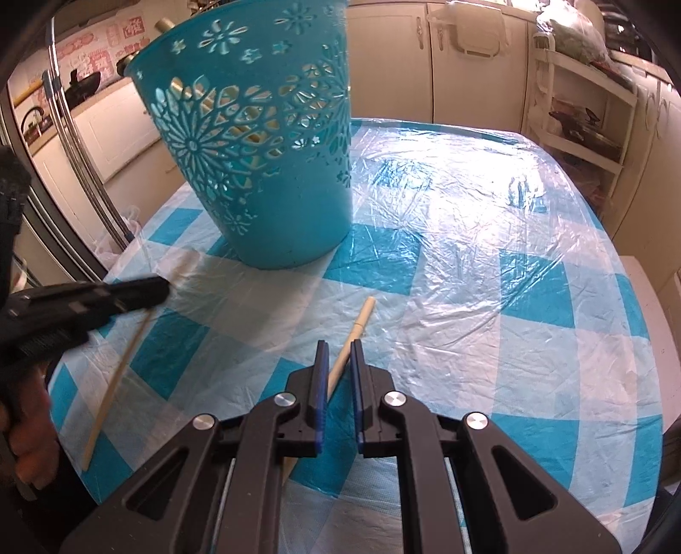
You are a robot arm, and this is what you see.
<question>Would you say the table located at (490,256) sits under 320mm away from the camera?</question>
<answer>Yes</answer>
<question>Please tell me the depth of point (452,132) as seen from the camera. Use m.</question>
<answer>Maybe 0.28m.</answer>
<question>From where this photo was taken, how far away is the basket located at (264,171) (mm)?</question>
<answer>Approximately 113mm.</answer>
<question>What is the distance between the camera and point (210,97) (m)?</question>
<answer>That's 0.08m.</answer>
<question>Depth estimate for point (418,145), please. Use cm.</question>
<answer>Approximately 26cm.</answer>
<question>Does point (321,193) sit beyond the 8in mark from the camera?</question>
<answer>No</answer>
